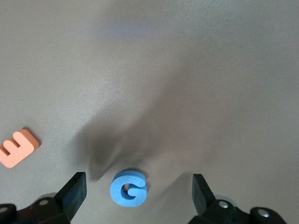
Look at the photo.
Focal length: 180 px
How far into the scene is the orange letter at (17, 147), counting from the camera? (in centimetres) 14 cm
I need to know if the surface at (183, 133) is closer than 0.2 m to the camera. Yes
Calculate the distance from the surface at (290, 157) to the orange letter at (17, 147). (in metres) 0.23 m
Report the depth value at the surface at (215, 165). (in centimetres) 16 cm
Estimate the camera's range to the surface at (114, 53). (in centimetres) 13 cm
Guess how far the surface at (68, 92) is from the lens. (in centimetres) 14 cm
